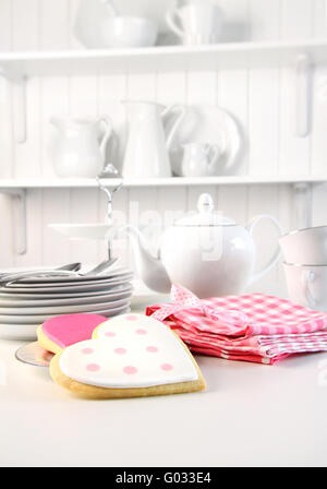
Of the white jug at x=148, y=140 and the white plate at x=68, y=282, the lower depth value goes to the white plate.
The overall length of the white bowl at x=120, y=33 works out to 0.17 metres.
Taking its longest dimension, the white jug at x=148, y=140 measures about 0.15 metres.
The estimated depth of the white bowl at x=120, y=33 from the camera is 1.63 metres.
